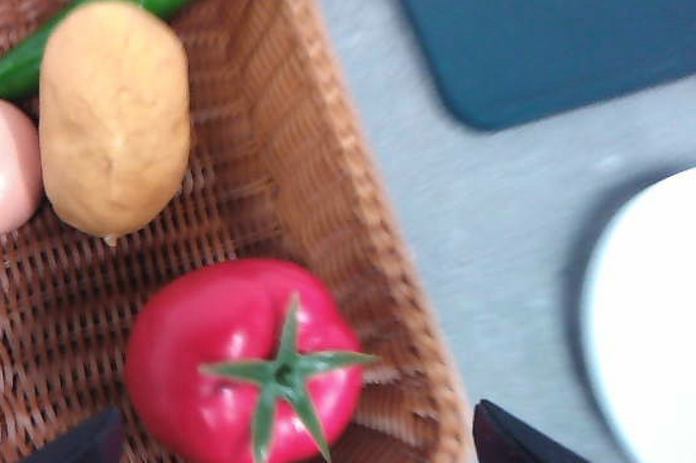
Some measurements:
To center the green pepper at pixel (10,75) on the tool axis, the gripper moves 12.7 cm left and 6.7 cm up.
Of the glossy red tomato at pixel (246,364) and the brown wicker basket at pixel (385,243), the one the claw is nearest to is the glossy red tomato.
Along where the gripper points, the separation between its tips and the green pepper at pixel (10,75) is 16.1 cm.
